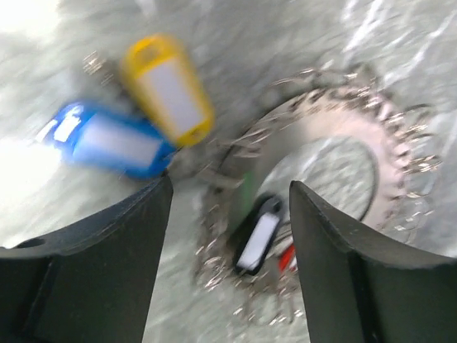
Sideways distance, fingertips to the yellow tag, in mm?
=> 27 mm left
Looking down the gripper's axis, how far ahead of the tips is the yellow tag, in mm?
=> Approx. 19 mm
